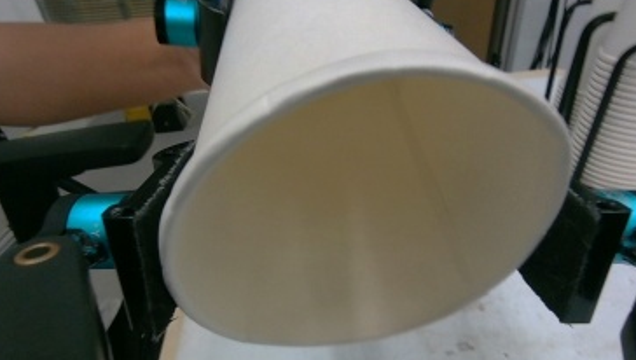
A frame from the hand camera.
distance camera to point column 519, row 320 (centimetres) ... 22.0
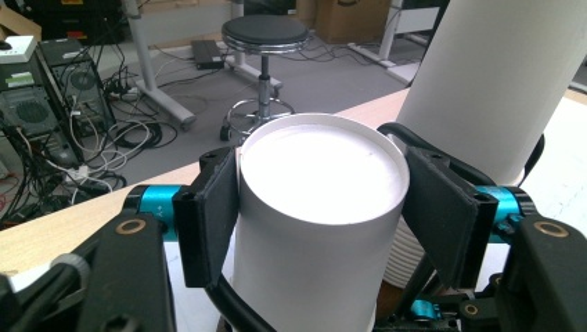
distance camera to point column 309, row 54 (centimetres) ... 232.6
